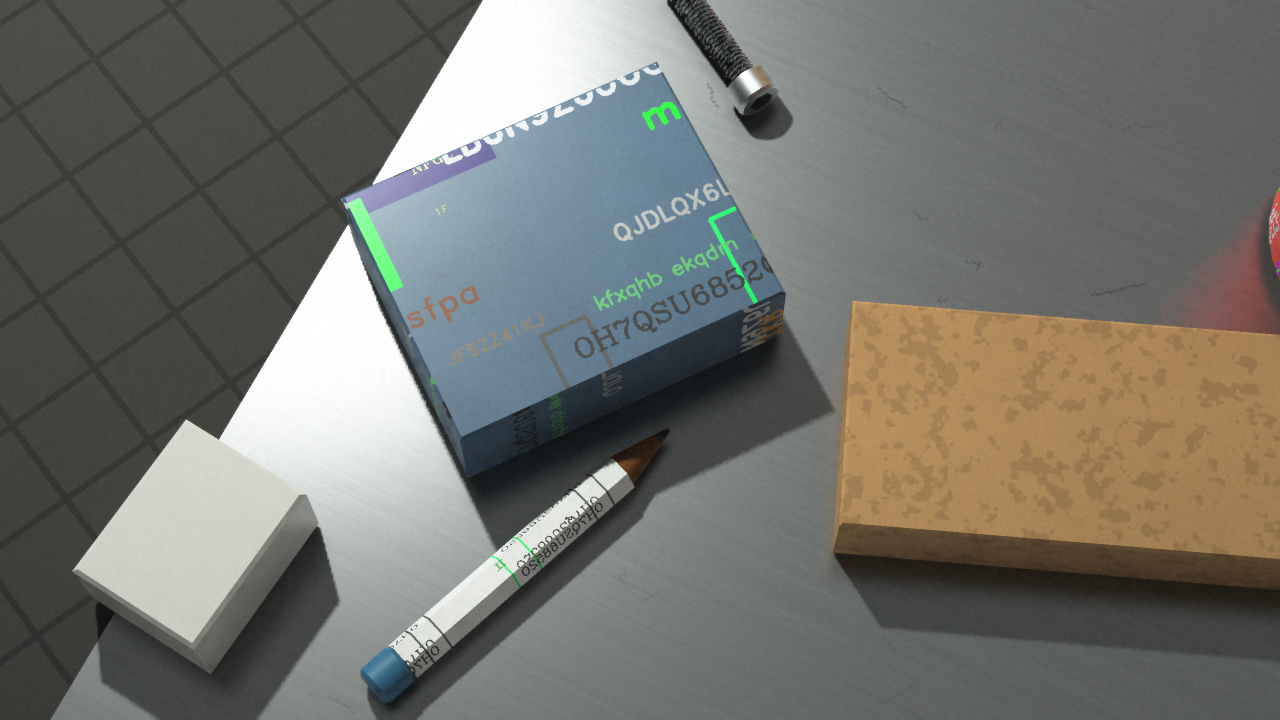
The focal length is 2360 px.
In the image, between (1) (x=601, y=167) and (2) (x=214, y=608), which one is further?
(1) (x=601, y=167)

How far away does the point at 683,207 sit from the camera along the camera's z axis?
58.0cm

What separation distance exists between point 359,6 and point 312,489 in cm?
13.7

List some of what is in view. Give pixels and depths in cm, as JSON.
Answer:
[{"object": "block", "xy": [197, 546], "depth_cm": 55.2}, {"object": "bolt", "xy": [729, 58], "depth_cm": 61.6}]

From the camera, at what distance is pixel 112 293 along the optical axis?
0.603 meters

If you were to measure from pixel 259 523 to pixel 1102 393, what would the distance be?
0.666 feet

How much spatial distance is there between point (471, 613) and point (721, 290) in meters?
0.098

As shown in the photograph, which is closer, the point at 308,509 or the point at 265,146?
the point at 308,509

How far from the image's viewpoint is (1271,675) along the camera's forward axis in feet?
1.852

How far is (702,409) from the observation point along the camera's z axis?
590 millimetres

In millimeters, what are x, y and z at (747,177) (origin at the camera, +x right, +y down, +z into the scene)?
(28, -47, 614)

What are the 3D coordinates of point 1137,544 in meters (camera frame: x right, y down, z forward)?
(0.117, 0.043, 0.553)

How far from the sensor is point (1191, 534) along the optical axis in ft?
1.817

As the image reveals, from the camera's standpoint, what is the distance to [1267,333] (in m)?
0.597

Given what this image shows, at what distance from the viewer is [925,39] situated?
2.063ft

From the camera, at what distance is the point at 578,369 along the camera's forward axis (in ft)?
1.852
